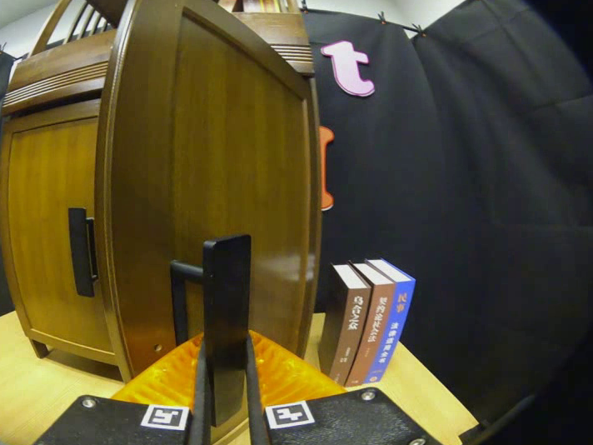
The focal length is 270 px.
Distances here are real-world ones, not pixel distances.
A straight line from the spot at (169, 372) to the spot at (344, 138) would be 0.887 m long.
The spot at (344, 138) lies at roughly 0.856 m from the camera.
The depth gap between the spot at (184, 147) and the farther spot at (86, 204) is 0.153 m.
